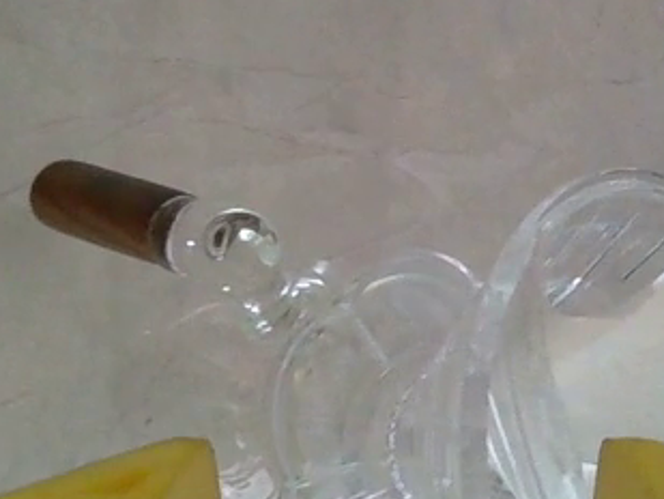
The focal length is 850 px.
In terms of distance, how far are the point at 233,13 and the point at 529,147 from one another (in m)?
0.163

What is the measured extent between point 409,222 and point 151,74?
125 mm

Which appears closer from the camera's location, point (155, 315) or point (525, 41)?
point (155, 315)

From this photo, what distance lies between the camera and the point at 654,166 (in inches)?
18.11

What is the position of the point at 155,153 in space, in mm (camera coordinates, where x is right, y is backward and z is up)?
(-64, -314, 36)

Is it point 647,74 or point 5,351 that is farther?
point 647,74

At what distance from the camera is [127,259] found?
0.994ft

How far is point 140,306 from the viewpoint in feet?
0.994

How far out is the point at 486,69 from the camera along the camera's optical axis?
1.334 feet

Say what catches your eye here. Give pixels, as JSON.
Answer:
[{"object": "dripper", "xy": [394, 398]}]

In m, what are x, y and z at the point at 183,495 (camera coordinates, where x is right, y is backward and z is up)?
(-0.014, -0.084, -0.023)

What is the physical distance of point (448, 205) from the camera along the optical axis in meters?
0.379

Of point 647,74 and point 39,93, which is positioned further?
point 647,74

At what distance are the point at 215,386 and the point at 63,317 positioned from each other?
0.192 feet

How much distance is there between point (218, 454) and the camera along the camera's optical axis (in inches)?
12.14

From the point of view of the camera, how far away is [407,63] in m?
0.381

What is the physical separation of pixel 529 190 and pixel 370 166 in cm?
9.2

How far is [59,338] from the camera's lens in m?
0.288
